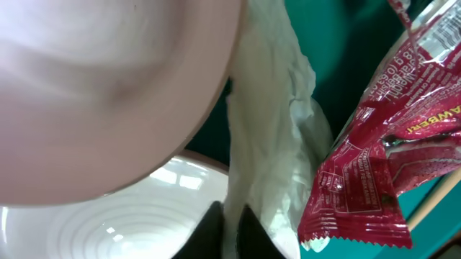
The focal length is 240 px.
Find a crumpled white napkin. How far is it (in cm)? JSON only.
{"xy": [268, 144], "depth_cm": 9.9}
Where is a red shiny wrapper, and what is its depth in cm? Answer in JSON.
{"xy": [381, 165], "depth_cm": 10.9}
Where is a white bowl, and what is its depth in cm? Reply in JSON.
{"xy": [108, 72], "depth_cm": 9.3}
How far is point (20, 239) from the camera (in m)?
0.132
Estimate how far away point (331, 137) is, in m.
0.111
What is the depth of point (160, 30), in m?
0.088
